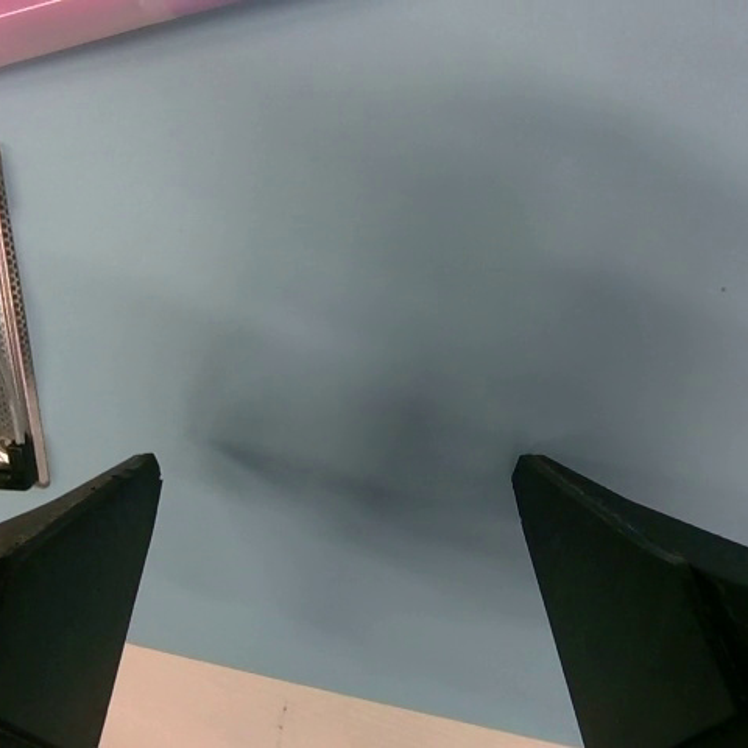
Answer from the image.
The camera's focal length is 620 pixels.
Ignoring sideways offset, the blue board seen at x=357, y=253 is ahead of the fingertips along the approach axis by 3 centimeters.
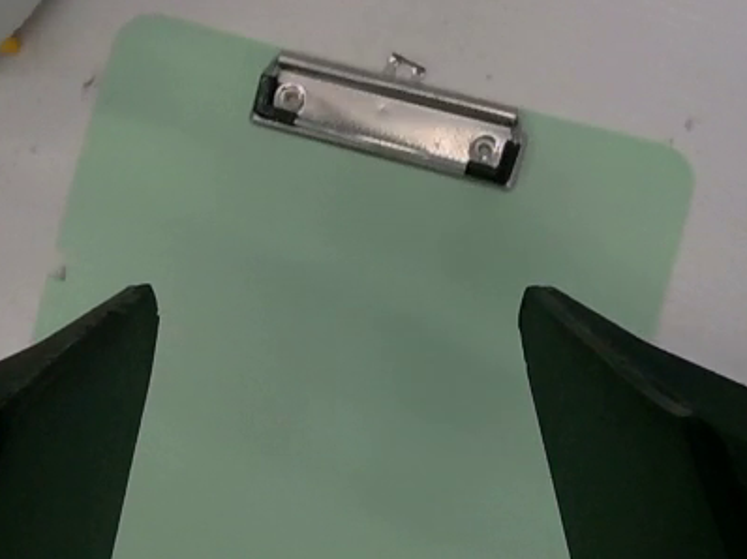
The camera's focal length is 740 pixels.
Ignoring sideways offset, the green clipboard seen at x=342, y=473 is ahead of the fingertips along the approach axis by 2 centimeters.
